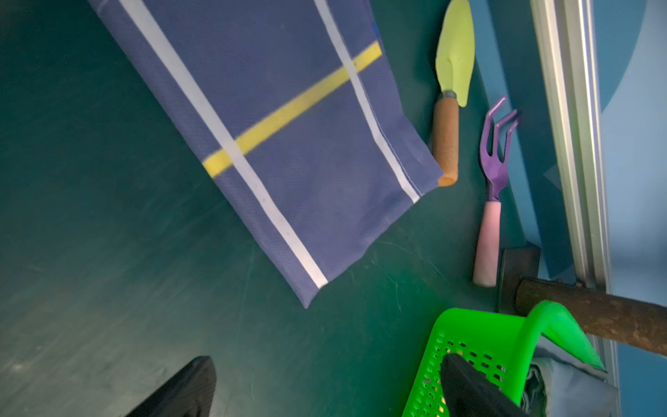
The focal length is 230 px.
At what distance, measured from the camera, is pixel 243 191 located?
0.148m

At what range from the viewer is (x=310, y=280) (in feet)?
0.582

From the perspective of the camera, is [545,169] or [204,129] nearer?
[204,129]

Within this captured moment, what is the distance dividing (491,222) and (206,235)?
0.328m

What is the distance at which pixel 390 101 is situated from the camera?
0.208 meters

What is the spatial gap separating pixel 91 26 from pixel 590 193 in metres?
0.490

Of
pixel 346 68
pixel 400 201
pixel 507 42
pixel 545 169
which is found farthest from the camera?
pixel 545 169

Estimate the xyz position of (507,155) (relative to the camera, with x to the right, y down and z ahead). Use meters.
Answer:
(0.249, -0.078, 0.328)

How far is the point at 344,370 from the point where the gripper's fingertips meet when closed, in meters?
0.140

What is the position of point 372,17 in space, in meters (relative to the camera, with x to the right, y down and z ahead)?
(0.034, -0.152, 0.191)

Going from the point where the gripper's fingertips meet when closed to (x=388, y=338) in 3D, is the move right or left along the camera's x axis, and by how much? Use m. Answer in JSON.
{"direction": "right", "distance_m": 0.058}

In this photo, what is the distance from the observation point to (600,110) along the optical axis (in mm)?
261

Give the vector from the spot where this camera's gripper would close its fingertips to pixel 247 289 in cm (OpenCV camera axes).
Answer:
(-5.6, -0.3, 6.2)

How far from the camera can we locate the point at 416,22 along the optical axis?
0.223 metres

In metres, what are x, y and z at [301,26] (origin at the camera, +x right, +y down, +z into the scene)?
(-0.020, -0.120, 0.159)

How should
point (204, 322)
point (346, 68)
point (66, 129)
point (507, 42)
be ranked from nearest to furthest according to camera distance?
point (66, 129), point (204, 322), point (346, 68), point (507, 42)

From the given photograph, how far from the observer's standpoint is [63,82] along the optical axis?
0.108 m

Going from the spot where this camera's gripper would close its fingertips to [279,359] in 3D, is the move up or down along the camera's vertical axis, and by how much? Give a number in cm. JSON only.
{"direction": "down", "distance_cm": 5.1}

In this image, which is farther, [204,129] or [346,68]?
[346,68]

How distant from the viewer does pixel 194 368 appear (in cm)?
8.7

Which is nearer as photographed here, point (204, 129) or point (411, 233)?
point (204, 129)

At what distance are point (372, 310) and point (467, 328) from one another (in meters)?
0.099

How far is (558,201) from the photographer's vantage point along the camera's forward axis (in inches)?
13.97

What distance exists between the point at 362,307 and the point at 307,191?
114mm

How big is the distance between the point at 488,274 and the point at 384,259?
0.564 feet

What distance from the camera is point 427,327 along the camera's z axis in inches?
10.40

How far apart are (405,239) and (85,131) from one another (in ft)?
0.784
